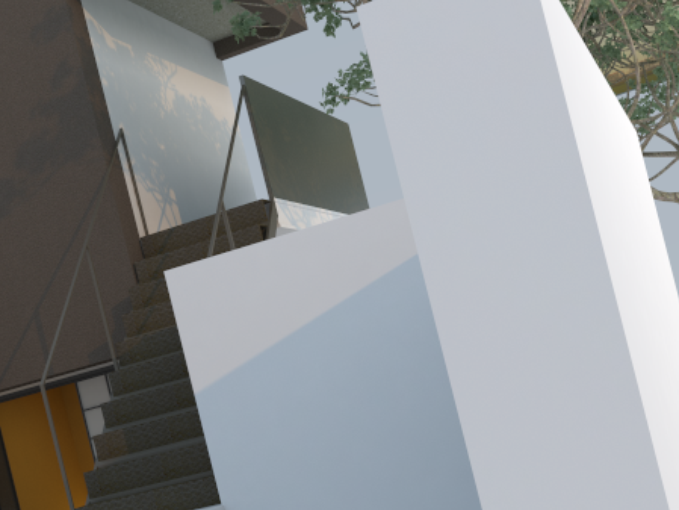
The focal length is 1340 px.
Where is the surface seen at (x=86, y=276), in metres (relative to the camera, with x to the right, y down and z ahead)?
(-2.07, 0.17, 10.87)

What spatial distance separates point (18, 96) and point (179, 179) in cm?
183

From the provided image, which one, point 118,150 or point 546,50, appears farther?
point 118,150

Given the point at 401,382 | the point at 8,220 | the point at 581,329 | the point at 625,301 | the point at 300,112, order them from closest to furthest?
the point at 581,329
the point at 625,301
the point at 401,382
the point at 8,220
the point at 300,112

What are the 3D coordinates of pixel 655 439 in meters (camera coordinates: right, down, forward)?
(0.87, 0.51, 3.74)

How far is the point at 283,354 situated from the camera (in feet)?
26.7

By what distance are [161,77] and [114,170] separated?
1.89m

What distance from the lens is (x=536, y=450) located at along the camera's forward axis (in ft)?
12.2

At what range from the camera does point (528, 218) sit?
12.3 ft

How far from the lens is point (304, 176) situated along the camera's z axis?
12007 mm

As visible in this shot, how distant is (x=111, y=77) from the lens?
11.5 meters

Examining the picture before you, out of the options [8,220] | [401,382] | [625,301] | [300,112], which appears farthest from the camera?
[300,112]

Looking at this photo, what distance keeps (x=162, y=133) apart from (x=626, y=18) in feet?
17.9

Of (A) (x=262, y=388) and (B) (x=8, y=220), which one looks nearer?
(A) (x=262, y=388)

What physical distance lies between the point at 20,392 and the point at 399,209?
204 inches

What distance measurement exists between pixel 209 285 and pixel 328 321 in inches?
31.7

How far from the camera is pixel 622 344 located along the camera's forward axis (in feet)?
12.0

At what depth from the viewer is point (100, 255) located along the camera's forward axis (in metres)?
10.8

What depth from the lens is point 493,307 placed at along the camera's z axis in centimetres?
375

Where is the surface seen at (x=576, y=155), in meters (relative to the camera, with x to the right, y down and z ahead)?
(0.63, -0.26, 3.71)

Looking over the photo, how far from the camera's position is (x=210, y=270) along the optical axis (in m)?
8.29

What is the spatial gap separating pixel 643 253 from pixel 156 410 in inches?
188

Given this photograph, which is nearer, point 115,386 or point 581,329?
point 581,329
